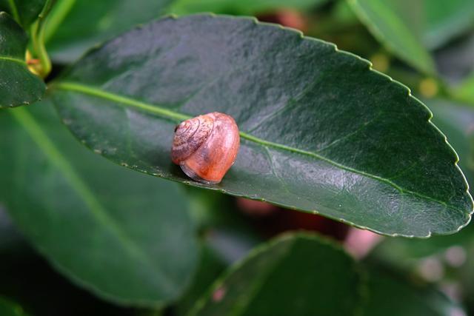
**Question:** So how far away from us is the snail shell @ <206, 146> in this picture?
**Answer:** 16 cm.

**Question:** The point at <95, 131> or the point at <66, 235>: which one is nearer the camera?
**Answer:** The point at <95, 131>.

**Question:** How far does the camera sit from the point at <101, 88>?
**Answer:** 16 cm.

